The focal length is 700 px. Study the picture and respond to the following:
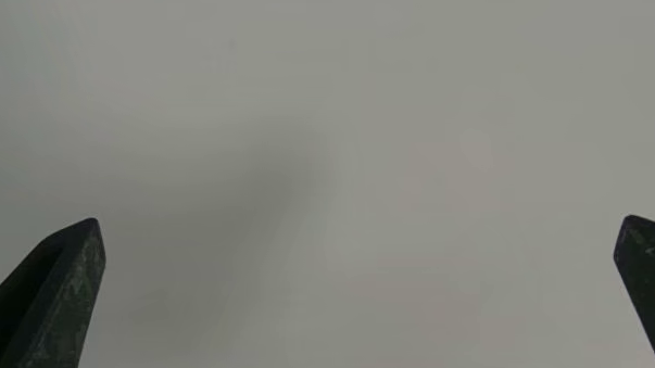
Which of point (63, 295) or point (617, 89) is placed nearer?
point (63, 295)

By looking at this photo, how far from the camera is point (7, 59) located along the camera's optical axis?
25.8 cm

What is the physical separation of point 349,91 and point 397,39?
0.025 m

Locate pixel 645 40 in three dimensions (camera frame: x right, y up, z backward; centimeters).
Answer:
(11.1, 4.9, -25.4)

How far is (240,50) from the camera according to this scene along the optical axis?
0.842ft

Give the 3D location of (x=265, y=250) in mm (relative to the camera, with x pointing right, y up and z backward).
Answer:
(-22, -24, -248)

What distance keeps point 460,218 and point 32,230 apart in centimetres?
15.4

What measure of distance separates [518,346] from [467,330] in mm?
19

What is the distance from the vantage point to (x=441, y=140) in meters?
0.251

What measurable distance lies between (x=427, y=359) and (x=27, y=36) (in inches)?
7.32

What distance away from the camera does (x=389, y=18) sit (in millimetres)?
257

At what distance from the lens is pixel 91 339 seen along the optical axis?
245mm

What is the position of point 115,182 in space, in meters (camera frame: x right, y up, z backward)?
(-0.077, 0.000, -0.252)

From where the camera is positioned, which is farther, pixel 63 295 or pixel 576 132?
pixel 576 132

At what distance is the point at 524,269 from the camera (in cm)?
24.5

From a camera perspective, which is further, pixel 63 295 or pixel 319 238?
pixel 319 238

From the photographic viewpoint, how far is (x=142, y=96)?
10.06 inches

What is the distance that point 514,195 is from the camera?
9.77 inches

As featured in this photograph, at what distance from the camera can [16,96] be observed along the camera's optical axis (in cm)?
25.7

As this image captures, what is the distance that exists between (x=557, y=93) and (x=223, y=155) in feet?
0.393
